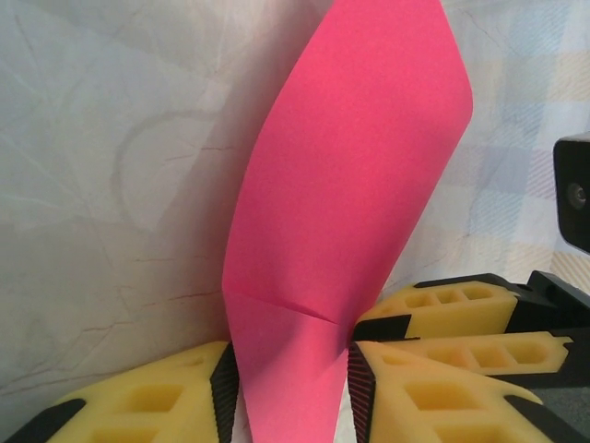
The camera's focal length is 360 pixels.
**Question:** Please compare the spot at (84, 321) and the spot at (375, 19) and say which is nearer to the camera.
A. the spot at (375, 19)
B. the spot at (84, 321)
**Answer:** B.

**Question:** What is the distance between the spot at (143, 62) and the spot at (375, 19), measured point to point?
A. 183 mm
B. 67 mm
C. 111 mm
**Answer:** B.

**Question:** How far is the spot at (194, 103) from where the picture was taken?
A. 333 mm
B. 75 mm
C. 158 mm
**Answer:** B.

